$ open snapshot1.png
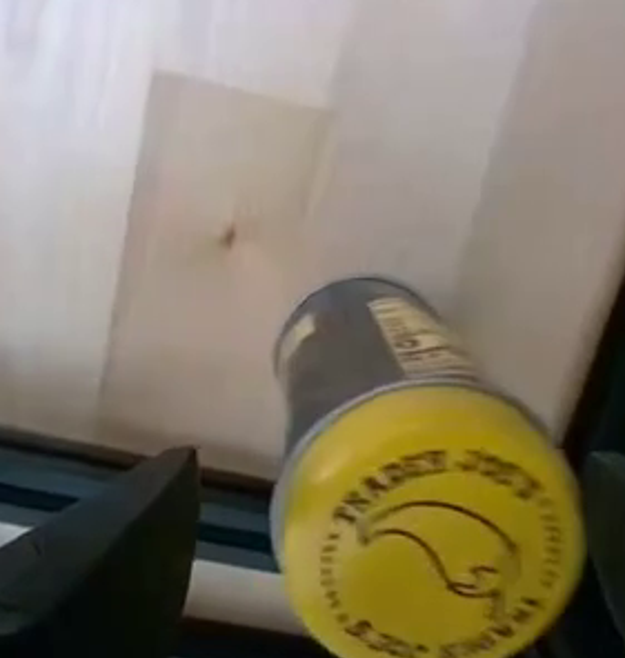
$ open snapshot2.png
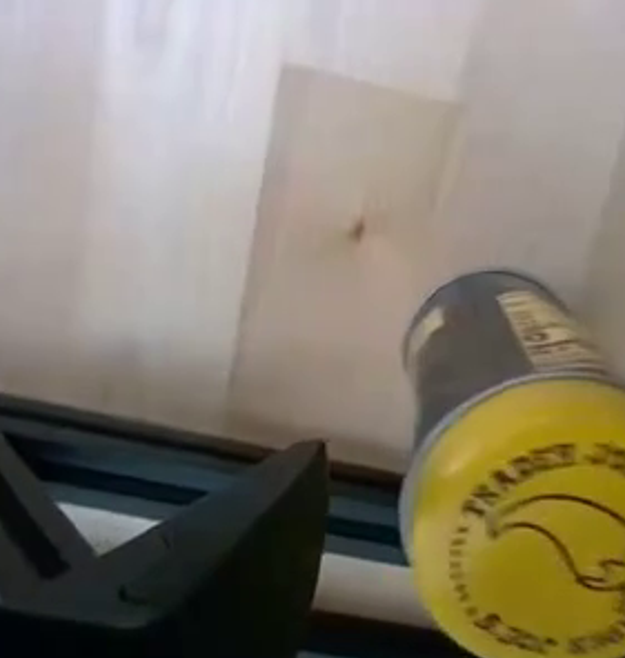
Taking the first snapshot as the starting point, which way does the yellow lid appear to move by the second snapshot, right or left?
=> right
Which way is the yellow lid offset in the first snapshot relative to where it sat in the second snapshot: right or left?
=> left
